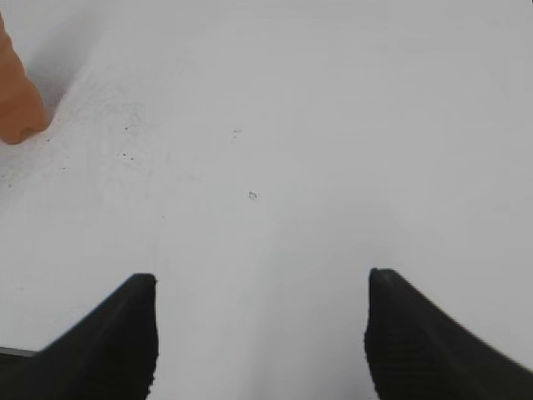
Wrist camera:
Q1. The bottle at (6, 104): still ahead of the fingertips after they advance 50 cm in the direction they face?
1) No
2) Yes
A1. 1

Q2. Camera view: the bottle at (6, 104) left or right of the gripper?
1) left
2) right
A2. 1

